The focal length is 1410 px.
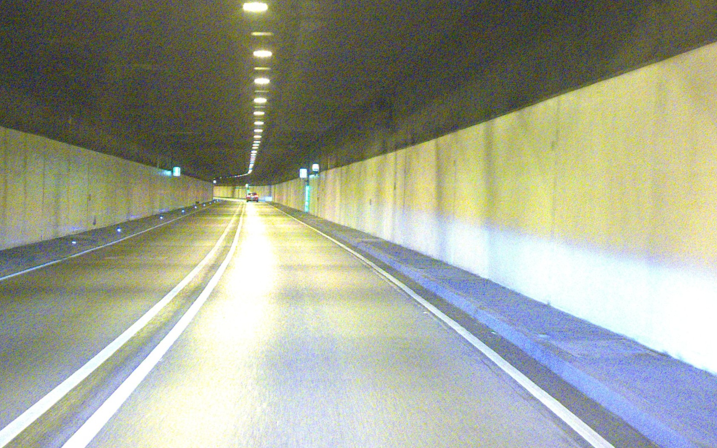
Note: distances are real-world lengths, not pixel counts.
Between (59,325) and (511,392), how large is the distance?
697 centimetres

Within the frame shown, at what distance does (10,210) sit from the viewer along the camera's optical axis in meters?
30.6

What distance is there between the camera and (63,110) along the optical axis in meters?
38.0

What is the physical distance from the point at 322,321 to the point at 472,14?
11.5 m

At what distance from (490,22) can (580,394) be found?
15125 millimetres

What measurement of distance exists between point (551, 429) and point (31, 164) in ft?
84.2

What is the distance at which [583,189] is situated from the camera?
16681 millimetres

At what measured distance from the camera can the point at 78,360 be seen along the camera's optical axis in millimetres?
12681

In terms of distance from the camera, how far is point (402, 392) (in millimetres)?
10796

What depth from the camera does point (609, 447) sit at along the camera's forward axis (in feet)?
28.1

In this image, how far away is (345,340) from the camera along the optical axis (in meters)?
14.7

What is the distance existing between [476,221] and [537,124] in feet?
20.4

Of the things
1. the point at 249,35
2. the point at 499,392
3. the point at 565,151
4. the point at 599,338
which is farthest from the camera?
the point at 249,35

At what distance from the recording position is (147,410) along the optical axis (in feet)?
32.3

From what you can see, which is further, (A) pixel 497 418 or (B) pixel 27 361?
(B) pixel 27 361

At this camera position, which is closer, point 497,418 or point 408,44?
point 497,418

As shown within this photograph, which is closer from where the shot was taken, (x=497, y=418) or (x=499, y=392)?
(x=497, y=418)

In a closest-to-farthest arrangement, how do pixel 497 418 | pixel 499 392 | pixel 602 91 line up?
pixel 497 418 < pixel 499 392 < pixel 602 91

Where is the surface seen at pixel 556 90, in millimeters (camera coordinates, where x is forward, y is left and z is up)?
(18701, -2624, 1754)

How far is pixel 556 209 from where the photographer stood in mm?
18418

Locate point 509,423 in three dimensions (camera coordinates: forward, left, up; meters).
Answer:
(9.44, -1.01, -1.33)

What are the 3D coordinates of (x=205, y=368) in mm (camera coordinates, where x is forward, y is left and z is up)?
(12081, 1312, -1234)

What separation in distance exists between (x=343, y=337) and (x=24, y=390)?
4.70m
